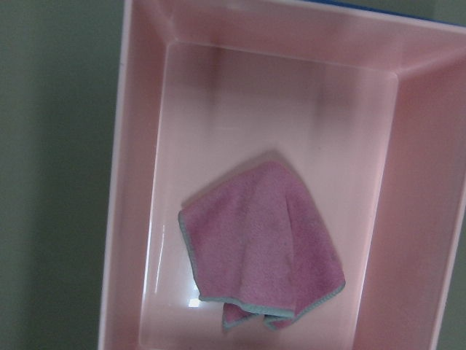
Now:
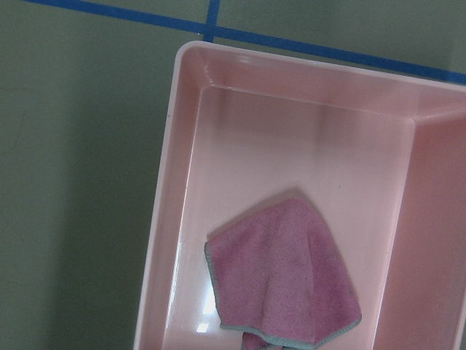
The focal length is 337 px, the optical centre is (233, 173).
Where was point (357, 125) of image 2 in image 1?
[338, 80]
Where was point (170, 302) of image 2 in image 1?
[146, 275]
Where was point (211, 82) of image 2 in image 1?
[179, 37]
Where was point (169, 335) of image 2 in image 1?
[146, 309]
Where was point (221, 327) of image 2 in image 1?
[200, 298]
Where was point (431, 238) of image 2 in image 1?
[415, 196]
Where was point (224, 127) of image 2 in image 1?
[195, 87]
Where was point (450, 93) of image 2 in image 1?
[433, 34]
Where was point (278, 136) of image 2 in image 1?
[253, 95]
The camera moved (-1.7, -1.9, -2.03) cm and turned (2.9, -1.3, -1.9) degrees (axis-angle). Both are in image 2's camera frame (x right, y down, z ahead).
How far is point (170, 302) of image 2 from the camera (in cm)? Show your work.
Same point in image 1: (146, 275)
Lens distortion: small
Corrected for the turn = (146, 275) rotated by (-2.9, 1.3, 1.9) degrees = (149, 290)
Shift in x = 149 - 170 = -21 px
Pixels from centre = 149 - 233 = -84 px
Depth = (focal length · move right - pixels from centre · move ahead) / shift = (337 · (-1.7) - (-84) · (-2.03)) / (-21) = (-572.9 - 170.52) / (-21) = -743.42 / (-21) = 35.4 cm
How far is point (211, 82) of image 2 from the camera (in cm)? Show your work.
Same point in image 1: (179, 37)
Lens distortion: small
Corrected for the turn = (179, 37) rotated by (-2.9, 1.3, 1.9) degrees = (192, 55)
Shift in y = 55 - 82 = -27 px
Pixels from centre = 55 - 173 = -118 px
Depth = (focal length · move down - pixels from centre · move ahead) / shift = (337 · (-1.9) - (-118) · (-2.03)) / (-27) = (-640.3 - 239.54) / (-27) = -879.84 / (-27) = 32.6 cm
